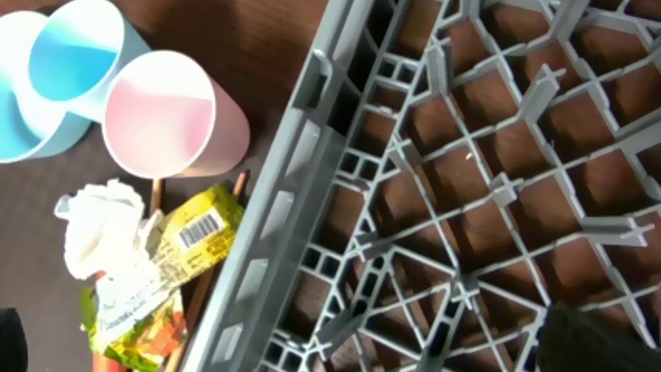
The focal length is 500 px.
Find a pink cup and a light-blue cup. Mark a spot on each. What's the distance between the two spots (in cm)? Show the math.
Pink cup: at (174, 118), depth ≈ 33.3 cm
Light-blue cup: at (89, 42), depth ≈ 34.9 cm
Difference across the image ≈ 8.3 cm
Depth difference = 34.9 − 33.3 = 1.6 cm
Total distance = √(difference across the image² + depth difference²) = √(8.3² + 1.6²) = 8.5 cm
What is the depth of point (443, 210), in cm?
31.6
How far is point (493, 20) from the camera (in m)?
0.321
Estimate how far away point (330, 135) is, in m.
0.300
